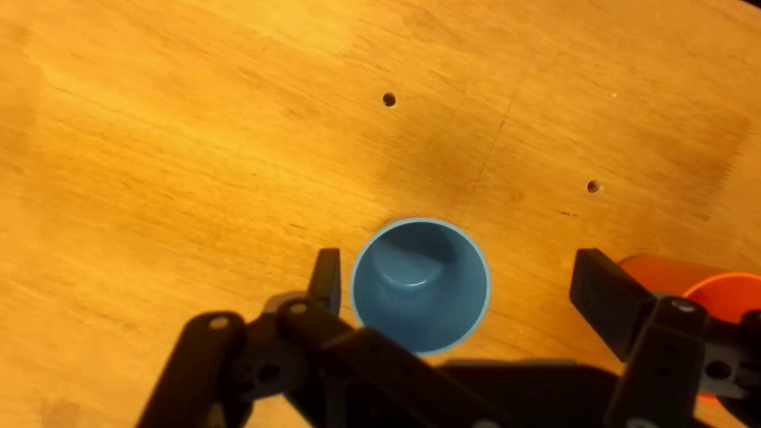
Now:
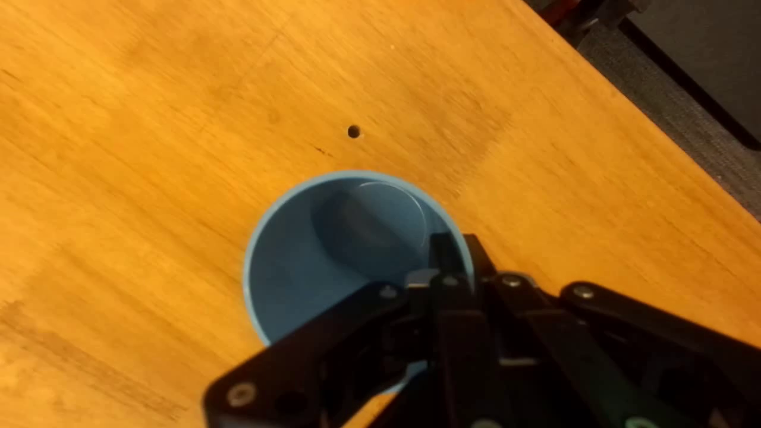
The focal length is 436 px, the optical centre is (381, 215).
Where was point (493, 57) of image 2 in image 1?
[719, 71]
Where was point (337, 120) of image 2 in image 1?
[575, 181]
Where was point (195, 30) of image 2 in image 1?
[431, 139]
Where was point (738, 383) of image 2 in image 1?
on the gripper
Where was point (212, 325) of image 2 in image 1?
hidden
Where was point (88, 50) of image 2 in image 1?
[350, 186]
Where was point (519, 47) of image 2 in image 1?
[746, 51]
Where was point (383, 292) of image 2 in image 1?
on the gripper
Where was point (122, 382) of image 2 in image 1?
out of view
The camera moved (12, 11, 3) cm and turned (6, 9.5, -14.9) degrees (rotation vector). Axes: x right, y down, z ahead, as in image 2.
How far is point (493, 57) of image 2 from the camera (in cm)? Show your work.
Match in image 1: (719, 71)
Lens distortion: small
Corrected for the turn = (719, 71) rotated by (-6, -9.5, 14.9) degrees = (628, 203)
Parallax in y = 203 - 57 = 146 px
Pixels from centre = 203 - 215 = -12 px
Depth = (focal length × move down - pixels from centre × move ahead) / parallax = (436 × 11 - (-12) × 3) / 146 = (4796 - (-36)) / 146 = 4832 / 146 = 33.1 cm
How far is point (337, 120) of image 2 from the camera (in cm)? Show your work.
Match in image 1: (575, 181)
Lens distortion: small
Corrected for the turn = (575, 181) rotated by (-6, -9.5, 14.9) degrees = (491, 266)
Parallax in x = 491 - 337 = 154 px
Pixels from centre = 491 - 381 = 110 px
Depth = (focal length × move right - pixels from centre × move ahead) / parallax = (436 × 12 - 110 × 3) / 154 = (5232 - 330) / 154 = 4902 / 154 = 31.8 cm
